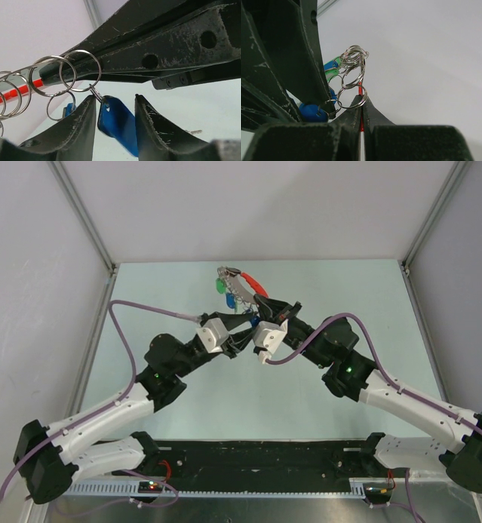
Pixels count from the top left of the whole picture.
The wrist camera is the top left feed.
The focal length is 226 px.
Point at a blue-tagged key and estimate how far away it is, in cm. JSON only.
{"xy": [119, 123], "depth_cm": 14.0}
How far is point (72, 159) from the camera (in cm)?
7.0
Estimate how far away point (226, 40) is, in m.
0.087
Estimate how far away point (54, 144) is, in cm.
7.2
